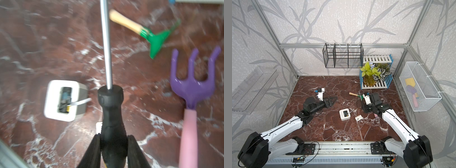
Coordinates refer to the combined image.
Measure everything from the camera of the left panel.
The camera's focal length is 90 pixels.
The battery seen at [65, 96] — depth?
It's about 0.231 m away.
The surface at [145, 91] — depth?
It's about 0.212 m away.
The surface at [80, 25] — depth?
It's about 0.291 m away.
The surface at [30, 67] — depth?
It's about 0.323 m away.
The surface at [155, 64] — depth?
It's about 0.215 m away.
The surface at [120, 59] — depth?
It's about 0.240 m away.
